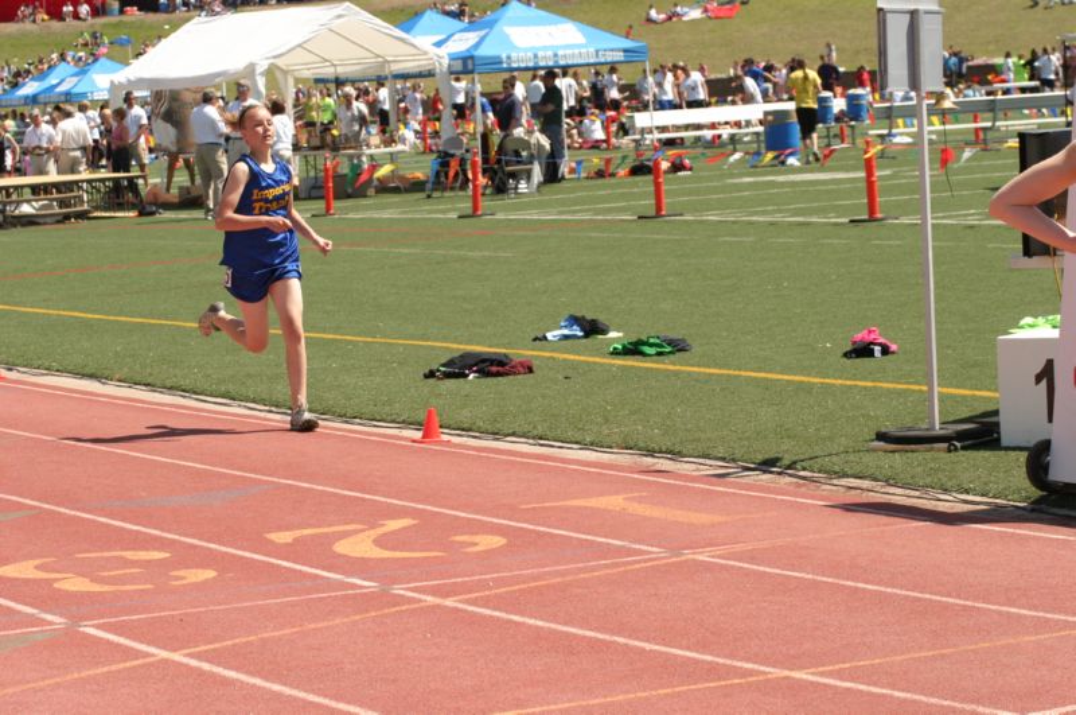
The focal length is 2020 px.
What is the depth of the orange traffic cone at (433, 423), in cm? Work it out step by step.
Endpoints: (431, 407), (431, 443)
Physical span ≈ 22.2 cm
Span in pixels = 443 − 407 = 36 px
Distance = focal length × physical span ÷ span in pixels = 2020 × 22.2 ÷ 36 = 1245.7 cm
